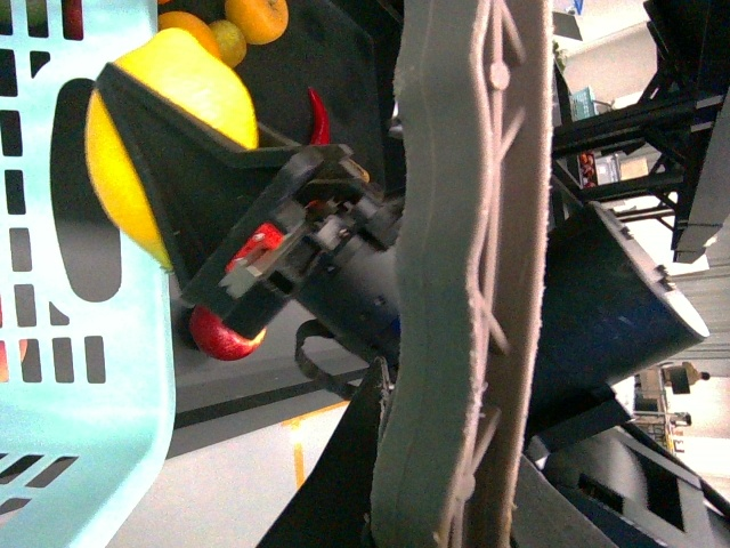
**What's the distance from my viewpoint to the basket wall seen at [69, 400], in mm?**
232 mm

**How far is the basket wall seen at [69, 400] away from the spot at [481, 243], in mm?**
248 mm

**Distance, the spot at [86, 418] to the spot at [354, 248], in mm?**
177 mm

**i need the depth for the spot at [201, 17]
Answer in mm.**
566 mm

